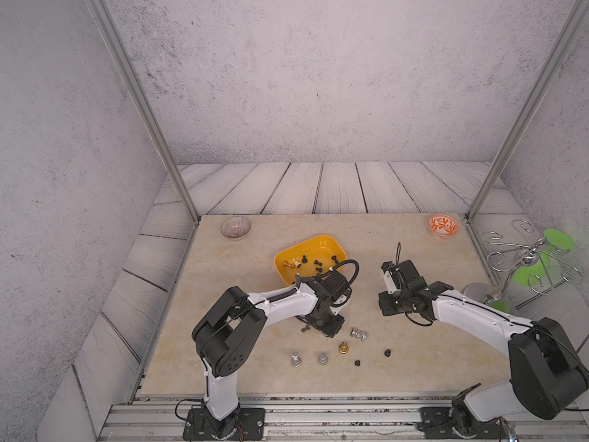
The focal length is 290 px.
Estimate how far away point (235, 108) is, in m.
0.93
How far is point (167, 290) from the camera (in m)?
1.06
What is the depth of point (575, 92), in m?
0.76
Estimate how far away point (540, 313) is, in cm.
89.6
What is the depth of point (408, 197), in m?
1.21
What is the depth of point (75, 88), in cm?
66.0
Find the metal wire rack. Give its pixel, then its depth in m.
(525, 251), 0.754 m
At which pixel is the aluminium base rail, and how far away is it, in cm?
(349, 418), 75.9 cm
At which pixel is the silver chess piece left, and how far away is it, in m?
(295, 362), 0.837 m
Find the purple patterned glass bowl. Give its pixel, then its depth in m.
(235, 227), 1.167 m
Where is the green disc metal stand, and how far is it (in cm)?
(534, 260), 74.6 cm
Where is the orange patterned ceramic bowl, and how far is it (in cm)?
(443, 226), 116.6 cm
